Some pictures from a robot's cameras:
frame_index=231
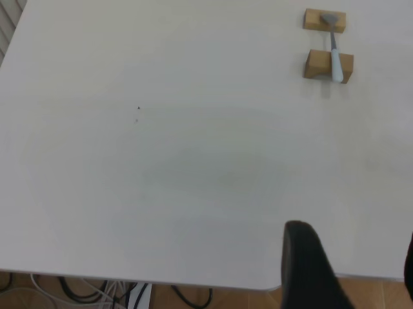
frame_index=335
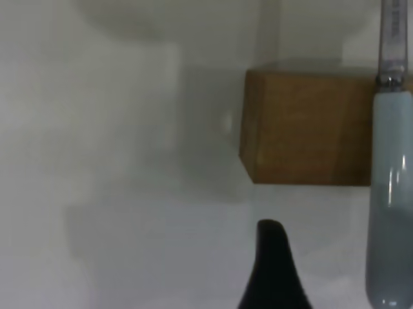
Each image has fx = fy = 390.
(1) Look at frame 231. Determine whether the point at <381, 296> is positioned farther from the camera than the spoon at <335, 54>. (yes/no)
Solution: Yes.
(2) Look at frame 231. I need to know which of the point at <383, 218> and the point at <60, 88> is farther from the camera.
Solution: point at <60, 88>
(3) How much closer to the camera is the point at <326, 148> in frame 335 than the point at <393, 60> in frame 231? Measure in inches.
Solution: 18
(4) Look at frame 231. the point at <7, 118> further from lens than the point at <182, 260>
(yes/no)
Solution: Yes.
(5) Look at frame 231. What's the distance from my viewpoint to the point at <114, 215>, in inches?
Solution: 19
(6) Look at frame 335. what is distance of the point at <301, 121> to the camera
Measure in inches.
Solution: 6
